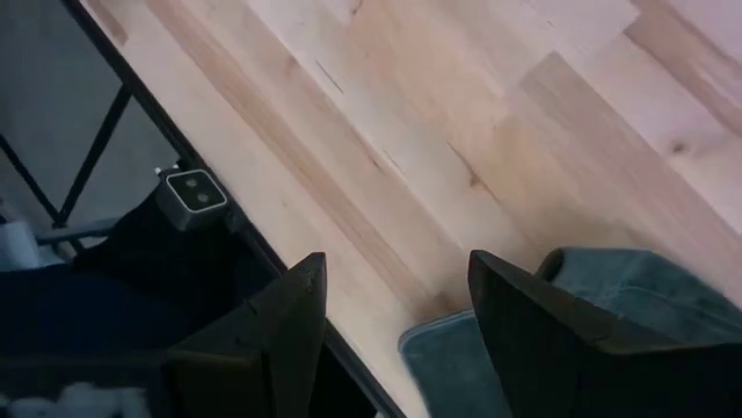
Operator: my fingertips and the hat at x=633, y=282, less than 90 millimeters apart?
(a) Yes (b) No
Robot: b
